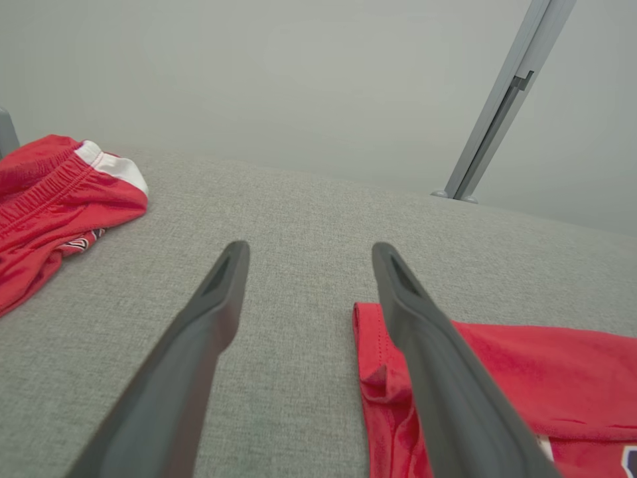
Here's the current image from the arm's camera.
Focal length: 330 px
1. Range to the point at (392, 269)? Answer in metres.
The point at (392, 269) appears at a camera distance of 0.092 m.
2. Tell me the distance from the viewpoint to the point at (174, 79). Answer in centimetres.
The point at (174, 79) appears at a camera distance of 60.1 cm.
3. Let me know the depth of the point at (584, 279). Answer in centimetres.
In this image, the depth of the point at (584, 279) is roughly 29.7 cm.
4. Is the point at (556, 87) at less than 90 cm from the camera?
yes
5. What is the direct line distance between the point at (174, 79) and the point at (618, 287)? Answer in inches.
distance from the point at (174, 79) to the point at (618, 287) is roughly 28.3 in
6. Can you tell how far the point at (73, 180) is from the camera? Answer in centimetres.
From where the picture was taken, the point at (73, 180) is about 22.7 cm away.
